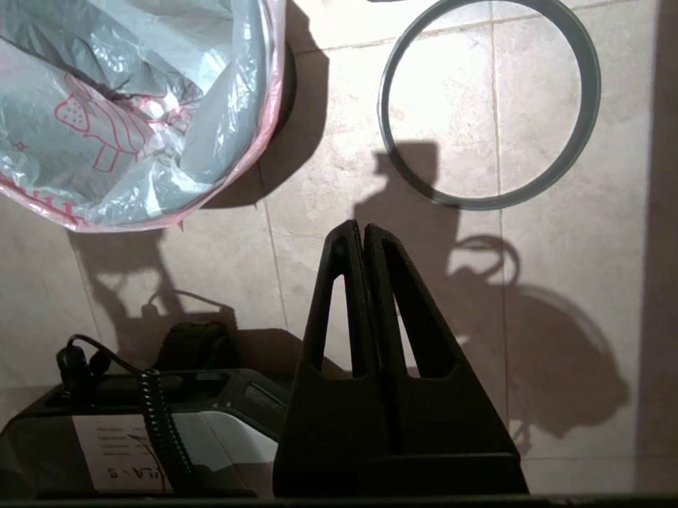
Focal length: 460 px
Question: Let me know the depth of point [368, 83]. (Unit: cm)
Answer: 56.2

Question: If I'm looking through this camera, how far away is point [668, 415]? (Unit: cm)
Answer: 65.1

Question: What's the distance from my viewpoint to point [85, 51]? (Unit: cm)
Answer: 42.6

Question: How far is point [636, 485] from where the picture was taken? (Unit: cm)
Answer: 68.6

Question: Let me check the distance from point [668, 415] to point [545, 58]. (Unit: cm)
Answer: 52.6

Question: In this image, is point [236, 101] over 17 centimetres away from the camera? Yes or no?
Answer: Yes

